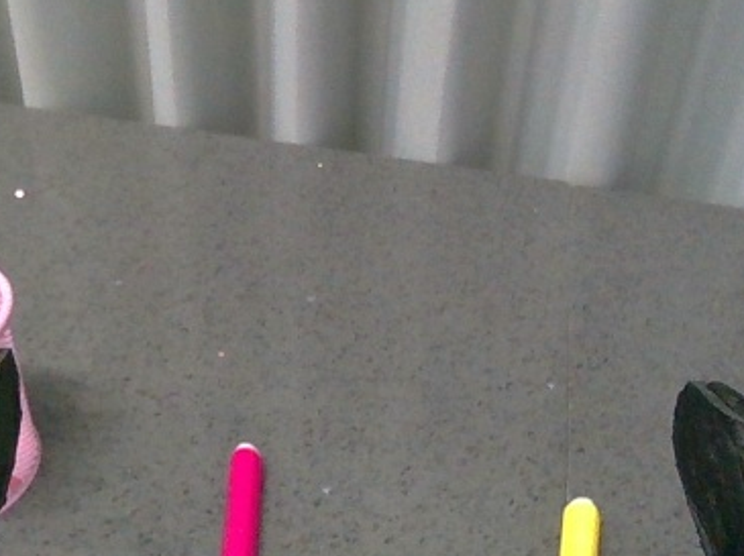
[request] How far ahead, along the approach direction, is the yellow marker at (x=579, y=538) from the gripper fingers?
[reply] 15.8 cm.
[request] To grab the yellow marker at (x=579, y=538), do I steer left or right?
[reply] Right.
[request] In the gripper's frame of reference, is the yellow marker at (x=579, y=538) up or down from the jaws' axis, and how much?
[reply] Down by 22.8 cm.
